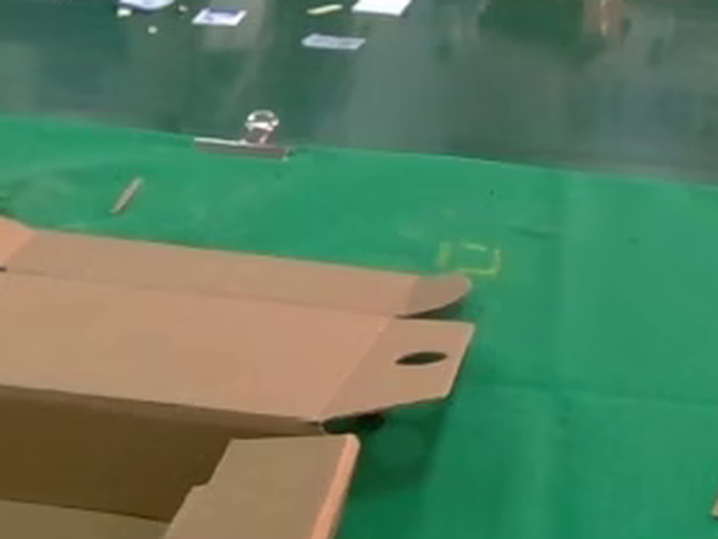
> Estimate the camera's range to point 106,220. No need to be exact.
27 inches
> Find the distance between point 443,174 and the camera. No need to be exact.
29 inches
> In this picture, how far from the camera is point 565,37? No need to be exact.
134 inches
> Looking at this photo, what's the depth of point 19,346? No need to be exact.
19 inches
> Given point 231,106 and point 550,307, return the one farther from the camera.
point 231,106
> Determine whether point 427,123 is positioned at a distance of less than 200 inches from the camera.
yes
